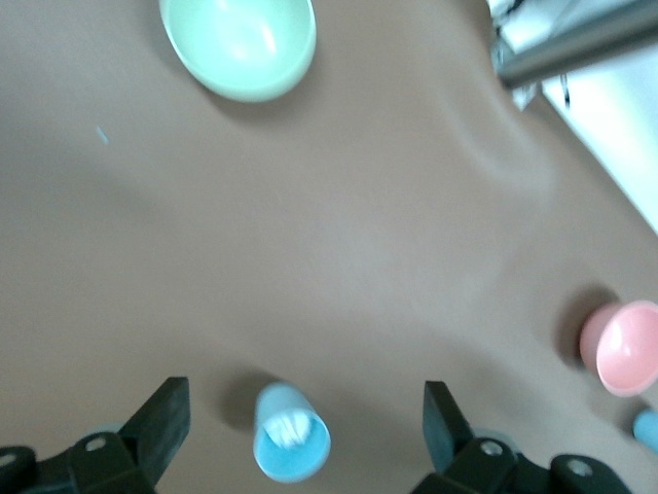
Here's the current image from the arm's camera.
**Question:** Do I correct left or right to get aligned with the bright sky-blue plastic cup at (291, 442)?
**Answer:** left

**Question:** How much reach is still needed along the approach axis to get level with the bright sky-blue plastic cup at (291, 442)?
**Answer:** ~23.0 cm

